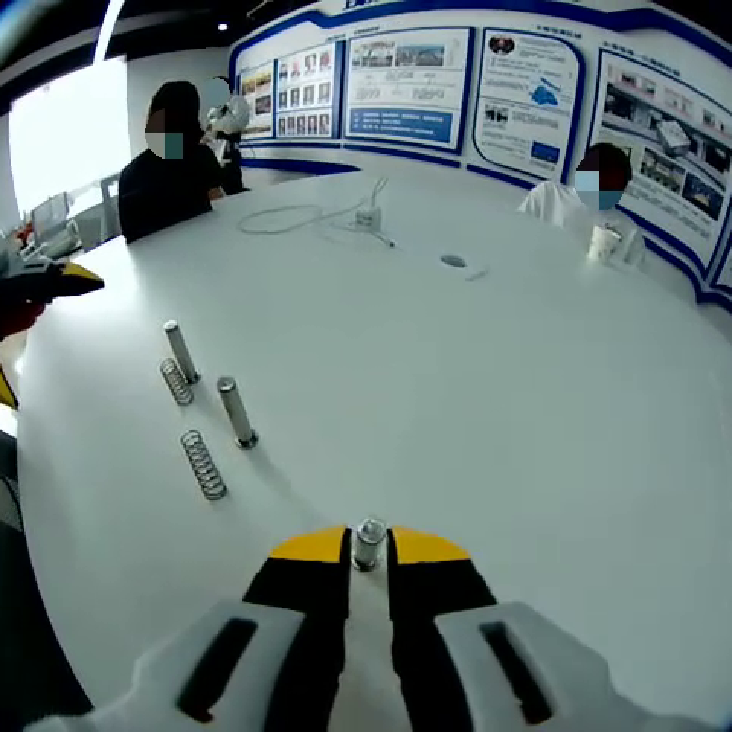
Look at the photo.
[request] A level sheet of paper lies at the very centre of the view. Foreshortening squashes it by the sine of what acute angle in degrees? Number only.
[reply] 43
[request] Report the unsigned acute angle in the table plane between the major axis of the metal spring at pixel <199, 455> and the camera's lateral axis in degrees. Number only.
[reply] 51
